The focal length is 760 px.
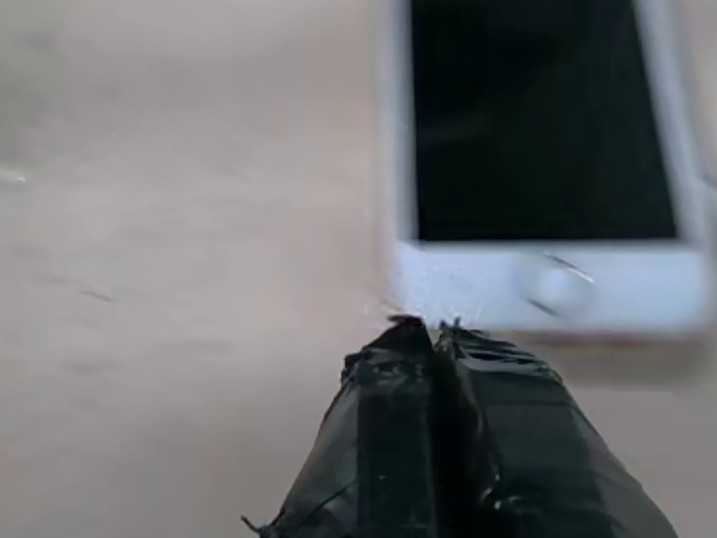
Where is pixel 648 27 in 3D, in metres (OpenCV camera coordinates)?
(0.060, -0.050, 0.159)

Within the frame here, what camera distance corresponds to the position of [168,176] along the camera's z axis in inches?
6.22

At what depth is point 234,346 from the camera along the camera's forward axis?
0.476 feet

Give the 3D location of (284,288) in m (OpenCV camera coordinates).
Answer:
(-0.014, 0.004, 0.149)

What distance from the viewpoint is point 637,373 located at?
0.459 ft

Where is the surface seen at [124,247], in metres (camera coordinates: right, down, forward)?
(-0.047, -0.004, 0.153)

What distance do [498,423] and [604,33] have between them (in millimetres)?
116

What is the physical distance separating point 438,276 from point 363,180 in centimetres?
3.0

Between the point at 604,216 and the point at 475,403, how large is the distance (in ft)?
0.26

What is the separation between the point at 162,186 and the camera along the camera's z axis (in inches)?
6.19

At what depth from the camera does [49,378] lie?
14.1 cm

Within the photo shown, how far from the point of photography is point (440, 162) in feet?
0.48

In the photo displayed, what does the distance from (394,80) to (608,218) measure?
51mm

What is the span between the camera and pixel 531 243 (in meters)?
0.14

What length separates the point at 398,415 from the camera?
7.1 centimetres

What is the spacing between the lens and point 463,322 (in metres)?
0.13

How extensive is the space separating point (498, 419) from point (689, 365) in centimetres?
8.6

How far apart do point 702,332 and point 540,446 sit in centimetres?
9.1
